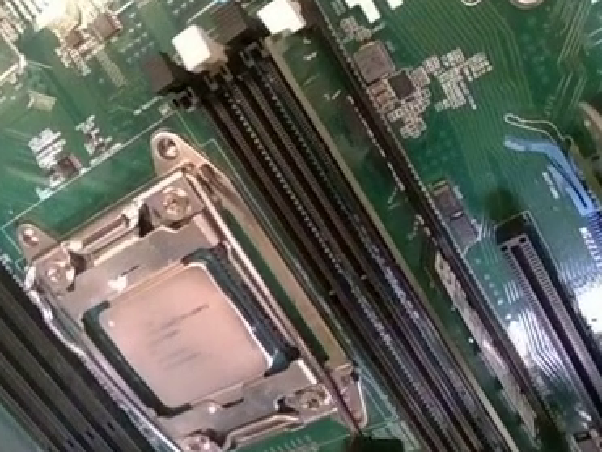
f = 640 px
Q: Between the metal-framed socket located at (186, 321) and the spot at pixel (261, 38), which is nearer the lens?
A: The spot at pixel (261, 38).
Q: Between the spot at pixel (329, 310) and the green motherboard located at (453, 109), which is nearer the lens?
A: The green motherboard located at (453, 109).
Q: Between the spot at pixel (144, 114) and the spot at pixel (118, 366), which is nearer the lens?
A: The spot at pixel (144, 114).
